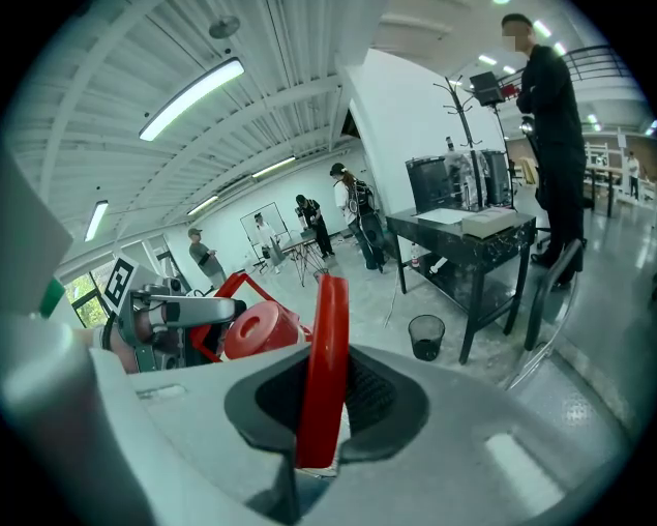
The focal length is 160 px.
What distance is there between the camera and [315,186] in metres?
4.29

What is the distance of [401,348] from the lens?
1.04 metres

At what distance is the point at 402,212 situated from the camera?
4.180 ft

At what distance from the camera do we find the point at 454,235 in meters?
0.56

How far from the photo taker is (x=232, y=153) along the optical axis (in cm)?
249.0

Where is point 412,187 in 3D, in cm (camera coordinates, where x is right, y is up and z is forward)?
(103.5, 93.6, 169.6)

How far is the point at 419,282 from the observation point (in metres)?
1.64

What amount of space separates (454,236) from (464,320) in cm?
90.7

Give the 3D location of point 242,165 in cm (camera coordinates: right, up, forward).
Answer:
(-199.9, 227.5, 304.6)

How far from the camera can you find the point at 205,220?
4.05 m

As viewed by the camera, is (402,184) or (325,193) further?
(325,193)

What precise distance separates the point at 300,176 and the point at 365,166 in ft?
6.65

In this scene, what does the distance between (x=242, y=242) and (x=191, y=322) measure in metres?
5.08

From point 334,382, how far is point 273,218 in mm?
4404

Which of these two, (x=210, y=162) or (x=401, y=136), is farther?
(x=210, y=162)

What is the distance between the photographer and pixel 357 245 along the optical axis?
3.52 m

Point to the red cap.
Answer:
[261, 329]
